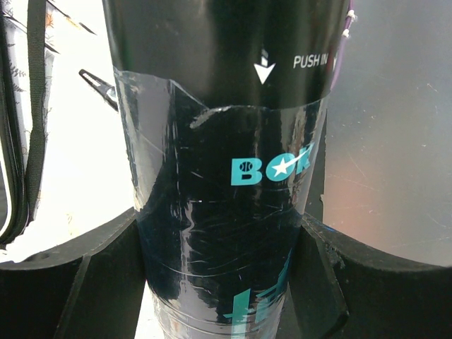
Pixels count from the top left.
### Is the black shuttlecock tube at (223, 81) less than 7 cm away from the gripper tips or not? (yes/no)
No

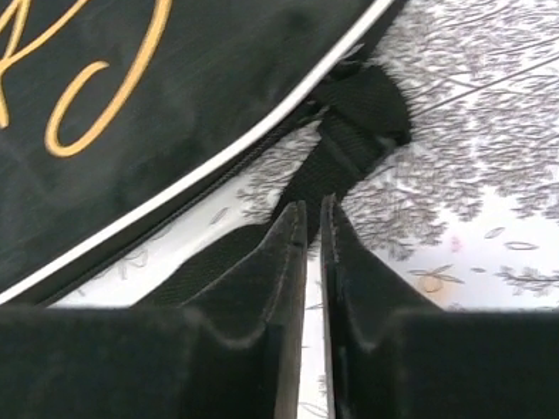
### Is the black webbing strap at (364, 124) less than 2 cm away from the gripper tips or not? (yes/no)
No

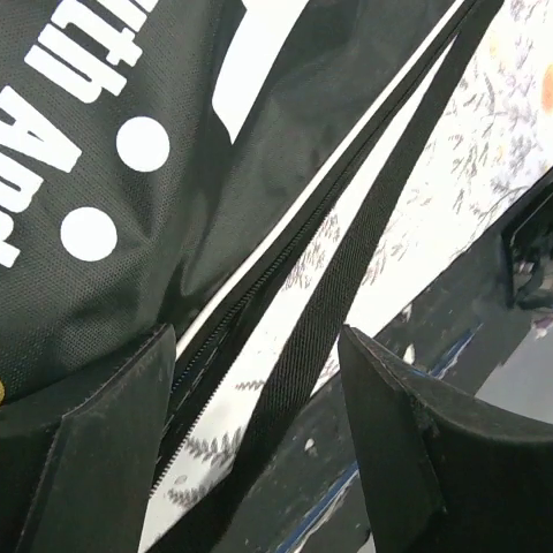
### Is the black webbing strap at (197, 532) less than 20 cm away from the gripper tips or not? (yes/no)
Yes

